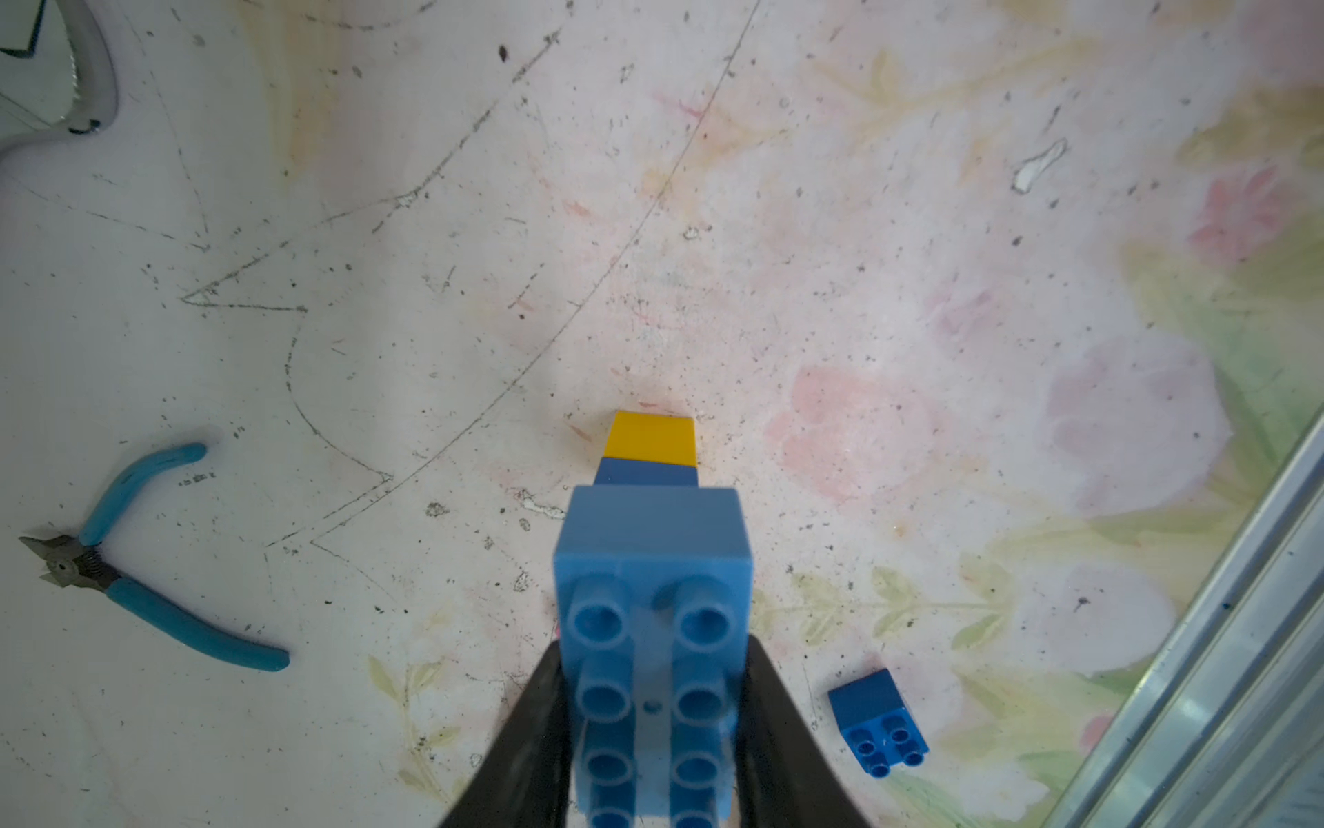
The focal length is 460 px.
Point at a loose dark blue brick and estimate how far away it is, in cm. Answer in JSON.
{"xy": [878, 720], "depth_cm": 21.1}
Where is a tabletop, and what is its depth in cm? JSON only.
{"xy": [858, 286], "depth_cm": 16.8}
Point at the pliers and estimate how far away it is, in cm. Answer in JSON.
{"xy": [143, 602], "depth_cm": 22.6}
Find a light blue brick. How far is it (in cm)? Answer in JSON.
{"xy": [652, 567], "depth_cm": 7.4}
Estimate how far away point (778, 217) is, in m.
0.162
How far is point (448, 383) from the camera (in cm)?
18.8
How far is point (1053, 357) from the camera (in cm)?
17.3
